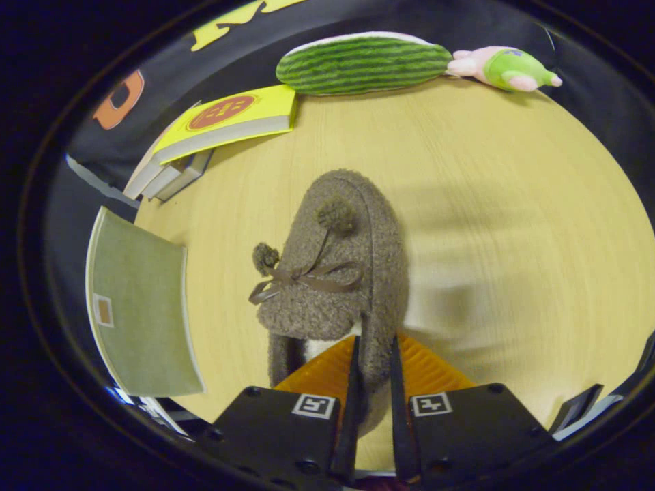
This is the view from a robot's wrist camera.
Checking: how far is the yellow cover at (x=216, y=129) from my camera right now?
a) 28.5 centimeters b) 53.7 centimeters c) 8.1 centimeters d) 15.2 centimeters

a

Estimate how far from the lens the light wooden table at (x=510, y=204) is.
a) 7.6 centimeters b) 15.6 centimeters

b

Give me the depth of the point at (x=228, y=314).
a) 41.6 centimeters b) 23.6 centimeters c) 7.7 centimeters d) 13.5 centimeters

b

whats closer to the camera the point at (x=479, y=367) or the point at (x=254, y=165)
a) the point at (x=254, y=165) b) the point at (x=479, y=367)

b

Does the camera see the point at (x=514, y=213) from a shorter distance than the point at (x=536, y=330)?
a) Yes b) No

b

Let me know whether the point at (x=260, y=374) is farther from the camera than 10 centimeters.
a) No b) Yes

b

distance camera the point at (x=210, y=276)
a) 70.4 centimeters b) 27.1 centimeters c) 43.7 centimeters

b

